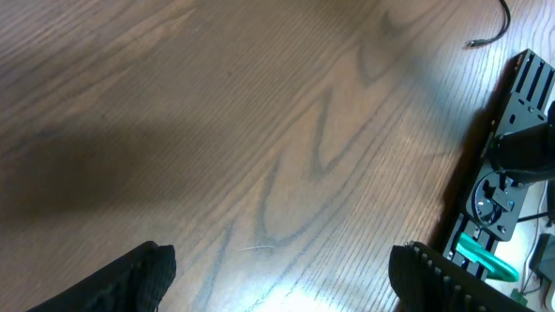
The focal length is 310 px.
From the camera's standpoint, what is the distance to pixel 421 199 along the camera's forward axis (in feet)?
1.193

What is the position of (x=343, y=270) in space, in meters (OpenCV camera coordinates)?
(0.070, 0.121, 0.321)

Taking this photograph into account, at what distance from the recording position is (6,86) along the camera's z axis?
0.288m

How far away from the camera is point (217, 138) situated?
323 mm

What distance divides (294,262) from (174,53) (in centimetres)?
25.8

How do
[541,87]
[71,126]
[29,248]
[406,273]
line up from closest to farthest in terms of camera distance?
1. [406,273]
2. [29,248]
3. [71,126]
4. [541,87]

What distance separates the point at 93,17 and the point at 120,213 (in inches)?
8.30

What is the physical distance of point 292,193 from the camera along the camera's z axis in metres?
0.328

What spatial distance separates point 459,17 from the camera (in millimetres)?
457

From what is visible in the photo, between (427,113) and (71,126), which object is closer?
(71,126)

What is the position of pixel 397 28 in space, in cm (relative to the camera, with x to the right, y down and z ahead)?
(16.9, -18.0, 42.1)

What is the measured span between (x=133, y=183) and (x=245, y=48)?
0.193m

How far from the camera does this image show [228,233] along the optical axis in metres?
0.302

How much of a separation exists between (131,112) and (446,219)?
14.87 inches

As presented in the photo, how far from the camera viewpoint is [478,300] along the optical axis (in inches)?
2.41

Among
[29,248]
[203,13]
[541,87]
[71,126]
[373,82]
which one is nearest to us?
[29,248]

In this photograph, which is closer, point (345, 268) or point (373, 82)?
point (345, 268)

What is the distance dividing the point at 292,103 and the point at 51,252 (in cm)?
27.1

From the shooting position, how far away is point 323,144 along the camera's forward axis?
0.350 metres

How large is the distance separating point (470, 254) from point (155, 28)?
0.432 metres

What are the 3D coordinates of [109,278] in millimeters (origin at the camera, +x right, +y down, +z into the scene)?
(-39, 28, 71)

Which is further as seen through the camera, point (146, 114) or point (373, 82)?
point (373, 82)

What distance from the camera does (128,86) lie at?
0.315 m
